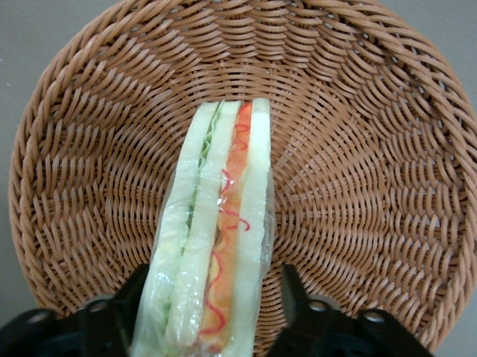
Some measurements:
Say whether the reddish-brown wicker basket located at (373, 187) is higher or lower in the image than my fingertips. higher
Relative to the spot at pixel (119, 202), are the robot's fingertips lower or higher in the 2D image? lower
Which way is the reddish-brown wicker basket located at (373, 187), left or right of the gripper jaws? right
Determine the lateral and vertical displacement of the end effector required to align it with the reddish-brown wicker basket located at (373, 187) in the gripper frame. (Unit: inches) 4.2 right, 1.6 up
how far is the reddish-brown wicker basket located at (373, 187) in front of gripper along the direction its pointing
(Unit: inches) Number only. 1.9
